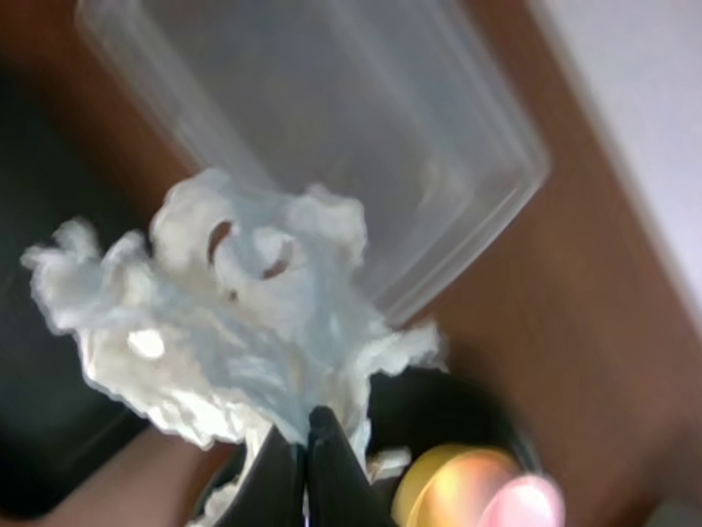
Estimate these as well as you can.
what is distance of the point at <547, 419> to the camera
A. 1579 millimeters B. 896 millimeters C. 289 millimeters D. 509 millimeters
D
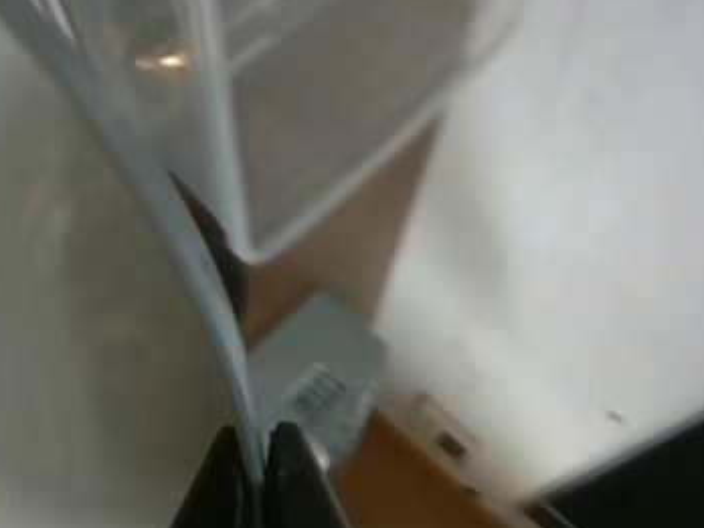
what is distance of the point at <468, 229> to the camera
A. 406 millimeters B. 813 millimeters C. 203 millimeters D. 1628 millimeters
B
